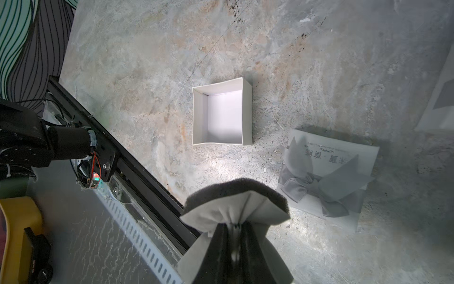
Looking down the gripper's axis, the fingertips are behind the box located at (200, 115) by 15.8 cm.
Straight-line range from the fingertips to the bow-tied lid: 10.6 cm.
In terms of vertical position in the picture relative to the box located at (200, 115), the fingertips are further down.
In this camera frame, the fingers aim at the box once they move up.
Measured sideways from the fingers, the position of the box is 4.6 cm to the left.
